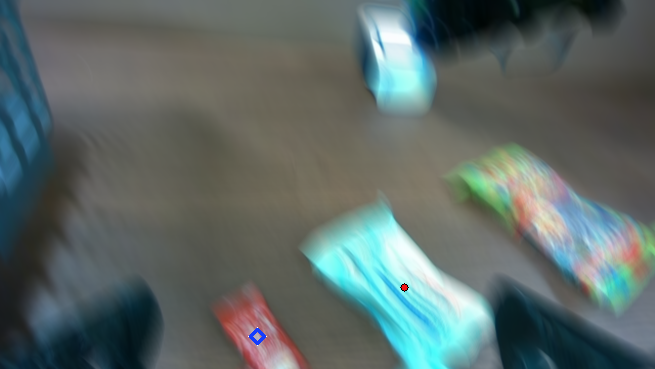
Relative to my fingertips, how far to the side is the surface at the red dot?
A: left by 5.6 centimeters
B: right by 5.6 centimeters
B: right by 5.6 centimeters
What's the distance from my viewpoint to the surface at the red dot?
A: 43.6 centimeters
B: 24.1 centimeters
B: 24.1 centimeters
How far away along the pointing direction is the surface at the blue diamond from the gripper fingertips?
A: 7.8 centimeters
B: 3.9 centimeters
A: 7.8 centimeters
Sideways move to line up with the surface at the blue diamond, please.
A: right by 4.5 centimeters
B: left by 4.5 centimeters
B: left by 4.5 centimeters
